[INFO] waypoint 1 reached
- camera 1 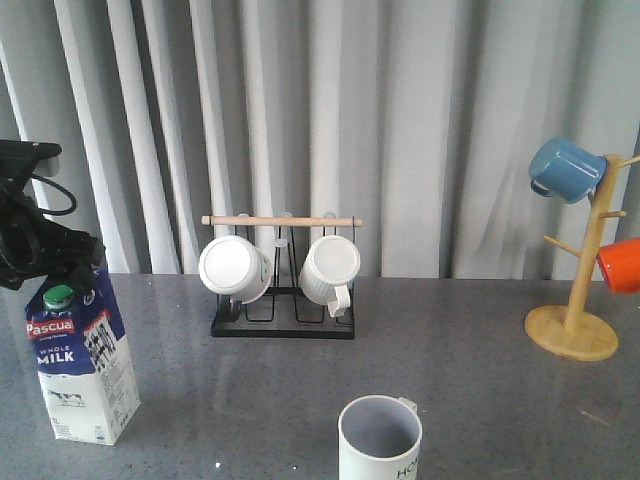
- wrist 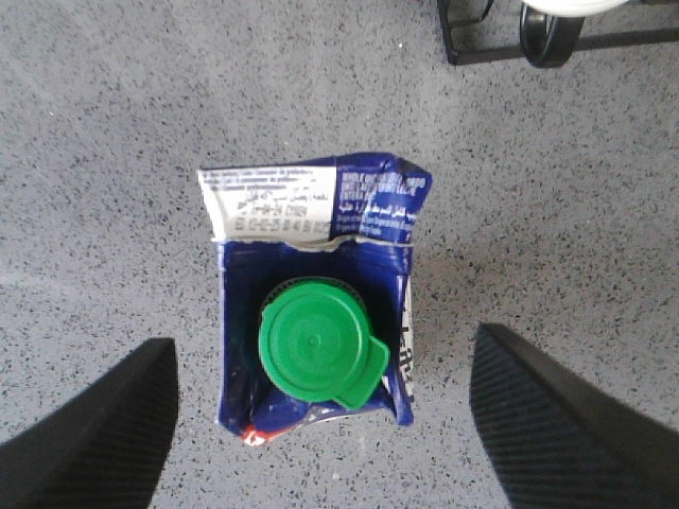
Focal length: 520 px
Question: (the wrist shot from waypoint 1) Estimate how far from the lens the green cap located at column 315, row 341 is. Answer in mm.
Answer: Estimated at 141 millimeters.

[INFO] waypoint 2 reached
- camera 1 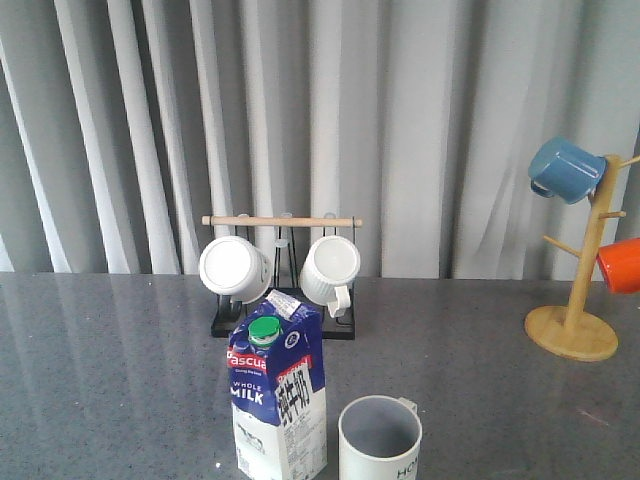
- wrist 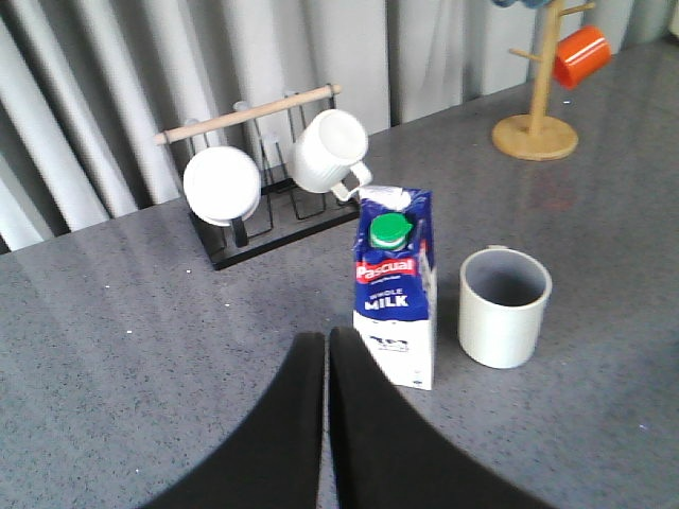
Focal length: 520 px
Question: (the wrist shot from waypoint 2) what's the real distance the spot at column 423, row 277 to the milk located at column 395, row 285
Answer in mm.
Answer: About 26 millimeters.

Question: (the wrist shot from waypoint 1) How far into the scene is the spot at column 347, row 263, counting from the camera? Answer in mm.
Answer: 152 millimeters from the camera.

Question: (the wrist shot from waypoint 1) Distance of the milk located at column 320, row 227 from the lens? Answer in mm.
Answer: Close to 150 millimeters.

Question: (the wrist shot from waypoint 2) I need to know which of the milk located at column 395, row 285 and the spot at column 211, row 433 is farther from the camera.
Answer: The spot at column 211, row 433 lies farther out.

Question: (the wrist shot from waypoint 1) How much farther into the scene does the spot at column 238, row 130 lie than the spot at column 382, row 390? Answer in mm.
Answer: About 213 millimeters further away.

